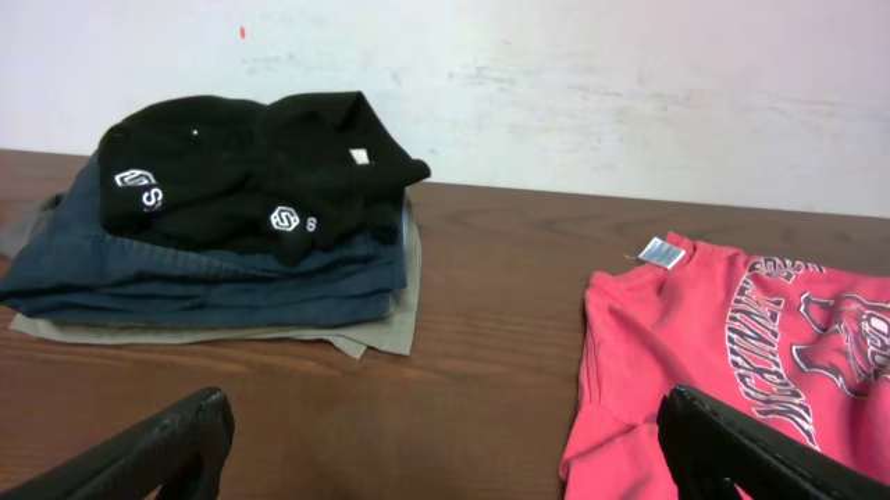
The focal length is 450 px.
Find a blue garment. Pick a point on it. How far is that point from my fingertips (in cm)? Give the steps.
Where the fingertips would meet: at (443, 410), depth ≈ 9.5 cm
Blue garment: at (88, 275), depth ≈ 28.2 cm
Forward = object depth - fingertip depth = 28.2 - 9.5 = 18.7 cm
Right of the fingertips ≈ -22.6 cm
Down from the fingertips ≈ -1.8 cm
Distance = sqrt(forward^2 + right^2 + down^2) = sqrt(18.7^2 + (-22.6)^2 + (-1.8)^2) = 29.4 cm
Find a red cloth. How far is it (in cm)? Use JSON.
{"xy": [761, 328], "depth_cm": 39.6}
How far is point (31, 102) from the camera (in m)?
0.543
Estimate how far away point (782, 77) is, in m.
0.557
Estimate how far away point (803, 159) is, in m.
0.617
